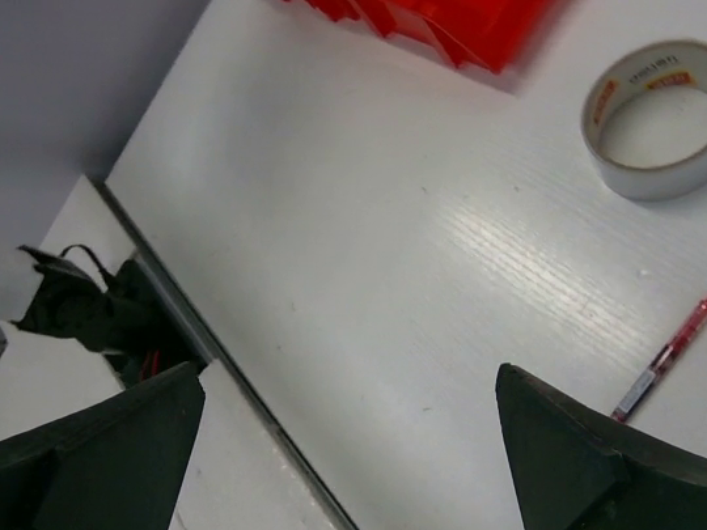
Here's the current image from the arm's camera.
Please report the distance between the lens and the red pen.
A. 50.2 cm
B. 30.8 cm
B
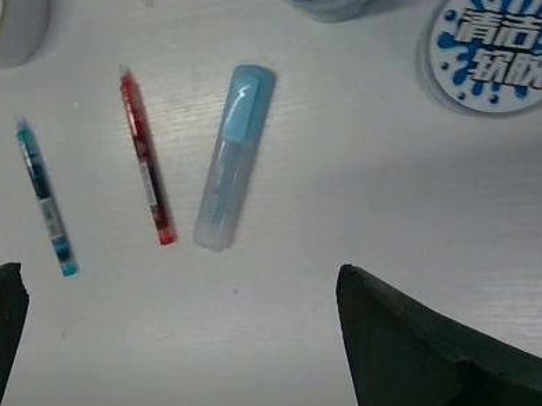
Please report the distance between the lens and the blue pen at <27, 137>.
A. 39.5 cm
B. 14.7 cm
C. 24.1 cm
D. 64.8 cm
A
